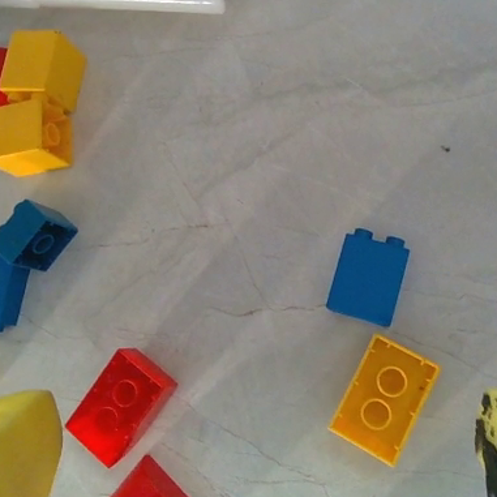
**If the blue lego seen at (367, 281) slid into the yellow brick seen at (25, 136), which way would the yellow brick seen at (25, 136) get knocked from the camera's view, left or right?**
left

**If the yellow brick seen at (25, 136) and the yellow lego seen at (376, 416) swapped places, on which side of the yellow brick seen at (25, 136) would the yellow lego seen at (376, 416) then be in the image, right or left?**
left

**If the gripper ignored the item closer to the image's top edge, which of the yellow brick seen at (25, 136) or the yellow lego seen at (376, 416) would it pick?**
the yellow lego

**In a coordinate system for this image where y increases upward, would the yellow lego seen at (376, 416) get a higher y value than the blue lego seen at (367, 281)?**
no

